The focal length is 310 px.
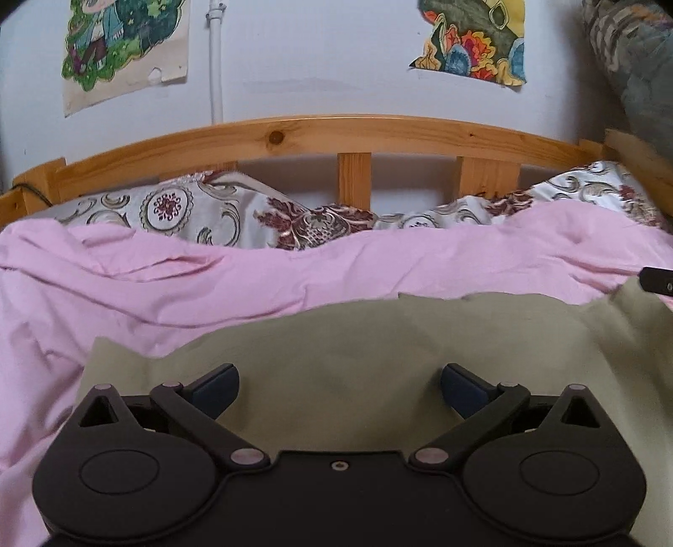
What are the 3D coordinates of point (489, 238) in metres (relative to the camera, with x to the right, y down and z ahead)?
(0.193, -0.065, 0.374)

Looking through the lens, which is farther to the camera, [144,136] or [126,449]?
[144,136]

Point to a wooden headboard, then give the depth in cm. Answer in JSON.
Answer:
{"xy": [336, 126], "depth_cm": 38.0}

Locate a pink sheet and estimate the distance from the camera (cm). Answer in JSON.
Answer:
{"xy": [210, 286], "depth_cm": 30.2}

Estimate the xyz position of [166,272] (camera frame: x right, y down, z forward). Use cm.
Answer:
(-17.5, -1.7, 28.3)

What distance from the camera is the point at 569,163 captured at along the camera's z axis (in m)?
0.440

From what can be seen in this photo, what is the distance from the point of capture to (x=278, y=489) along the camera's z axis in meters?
0.049

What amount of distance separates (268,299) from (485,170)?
1.276 feet

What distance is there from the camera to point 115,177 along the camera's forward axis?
35.5 centimetres

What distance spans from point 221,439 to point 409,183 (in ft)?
1.601

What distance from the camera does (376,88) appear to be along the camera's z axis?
439 millimetres

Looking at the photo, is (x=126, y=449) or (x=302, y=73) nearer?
(x=126, y=449)

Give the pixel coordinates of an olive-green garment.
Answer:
(336, 336)

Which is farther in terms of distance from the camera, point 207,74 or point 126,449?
point 207,74

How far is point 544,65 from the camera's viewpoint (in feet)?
1.301

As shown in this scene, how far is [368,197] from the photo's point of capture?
1.439ft

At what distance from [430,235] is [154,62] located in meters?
0.521

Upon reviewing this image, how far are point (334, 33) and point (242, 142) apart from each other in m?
0.238

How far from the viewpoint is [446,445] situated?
0.062 meters

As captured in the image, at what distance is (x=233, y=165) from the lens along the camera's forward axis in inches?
15.43
